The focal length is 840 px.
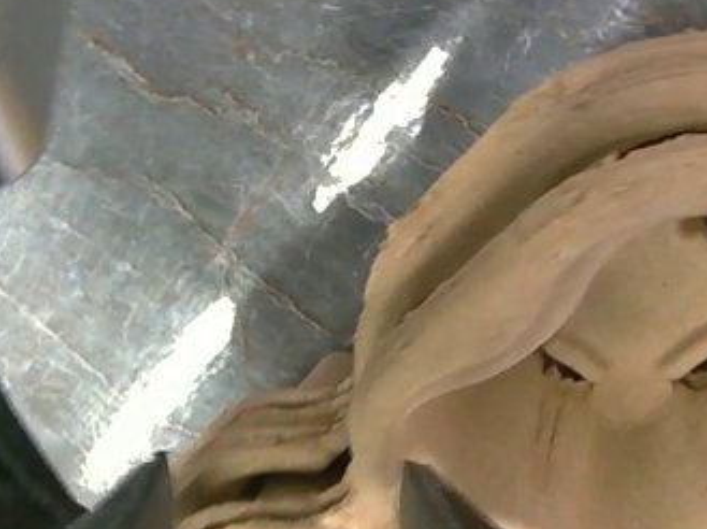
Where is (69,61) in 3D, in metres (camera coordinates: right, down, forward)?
(-0.072, -0.051, 0.214)

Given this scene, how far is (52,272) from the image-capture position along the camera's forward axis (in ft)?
0.826

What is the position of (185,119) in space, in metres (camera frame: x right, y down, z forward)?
(-0.043, -0.036, 0.217)

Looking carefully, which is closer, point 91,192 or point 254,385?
point 91,192

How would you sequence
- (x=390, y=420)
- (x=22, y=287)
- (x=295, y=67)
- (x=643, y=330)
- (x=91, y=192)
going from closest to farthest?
(x=390, y=420) → (x=643, y=330) → (x=295, y=67) → (x=91, y=192) → (x=22, y=287)

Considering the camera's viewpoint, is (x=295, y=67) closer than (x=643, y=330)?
No

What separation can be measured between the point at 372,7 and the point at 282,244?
67 millimetres

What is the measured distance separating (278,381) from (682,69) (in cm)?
16.2

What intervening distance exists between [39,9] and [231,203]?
145mm

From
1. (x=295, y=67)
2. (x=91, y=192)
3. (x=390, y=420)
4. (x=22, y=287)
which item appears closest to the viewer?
(x=390, y=420)

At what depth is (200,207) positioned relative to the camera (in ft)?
0.753

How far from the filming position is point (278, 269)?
236mm

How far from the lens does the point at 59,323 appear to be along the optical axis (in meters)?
0.263

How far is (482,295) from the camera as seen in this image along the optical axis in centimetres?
13.7

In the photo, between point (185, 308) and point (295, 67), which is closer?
point (295, 67)

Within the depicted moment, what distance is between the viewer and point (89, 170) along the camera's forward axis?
230 millimetres

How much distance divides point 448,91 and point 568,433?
82 millimetres

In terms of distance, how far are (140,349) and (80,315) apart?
0.85 inches

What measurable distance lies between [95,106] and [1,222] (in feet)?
0.176

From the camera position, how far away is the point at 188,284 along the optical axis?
9.62 inches

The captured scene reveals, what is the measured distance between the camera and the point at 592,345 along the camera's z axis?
0.179 metres

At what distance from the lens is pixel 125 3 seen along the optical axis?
204mm

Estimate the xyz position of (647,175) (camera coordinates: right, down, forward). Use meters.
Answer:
(0.042, -0.012, 0.126)
